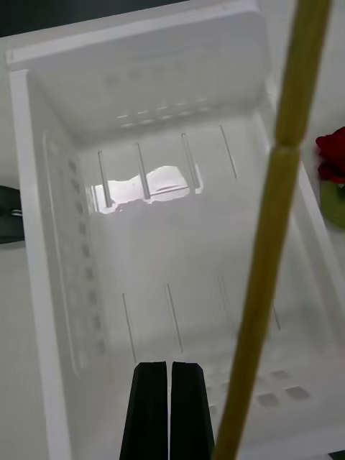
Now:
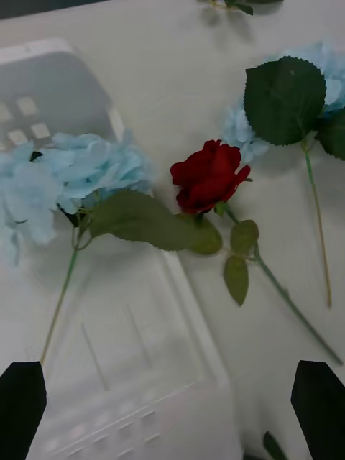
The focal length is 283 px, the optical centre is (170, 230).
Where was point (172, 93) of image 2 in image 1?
[320, 70]
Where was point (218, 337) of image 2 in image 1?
out of view
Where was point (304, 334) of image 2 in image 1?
out of view
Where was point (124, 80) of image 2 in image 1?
[273, 56]
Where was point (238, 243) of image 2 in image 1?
out of view
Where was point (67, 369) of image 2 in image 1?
[199, 312]
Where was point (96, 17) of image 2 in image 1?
out of view
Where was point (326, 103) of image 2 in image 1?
out of view
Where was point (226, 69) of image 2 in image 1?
out of view
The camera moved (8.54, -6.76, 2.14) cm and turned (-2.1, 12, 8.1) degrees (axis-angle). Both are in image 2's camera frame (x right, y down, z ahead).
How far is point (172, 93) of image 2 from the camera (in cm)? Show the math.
Match in image 1: (320, 70)
Lens distortion: small
Without the rotation = (320, 70) rotated by (2.1, -12, -8.1) degrees = (231, 54)
Disparity in x = 231 - 172 = 59 px
Pixels from centre = 231 - 170 = 61 px
Depth = (focal length * move right - pixels from centre * move ahead) / disparity = (283 * 8.54 - 61 * 2.14) / 59 = (2416.82 - 130.54) / 59 = 2286.28 / 59 = 38.8 cm
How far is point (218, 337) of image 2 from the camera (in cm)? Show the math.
Match in image 1: out of view, so can't triangulate
Depth by eye: about 32.8 cm
